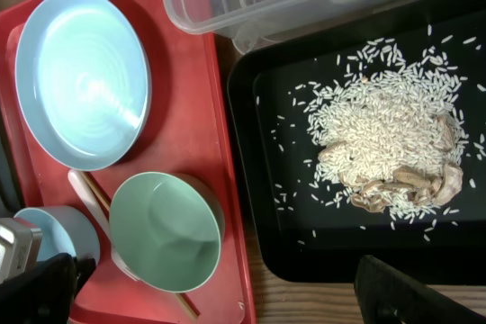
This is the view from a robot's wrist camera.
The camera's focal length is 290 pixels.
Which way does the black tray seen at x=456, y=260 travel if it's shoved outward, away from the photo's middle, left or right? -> Right.
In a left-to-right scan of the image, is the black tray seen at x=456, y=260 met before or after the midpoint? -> After.
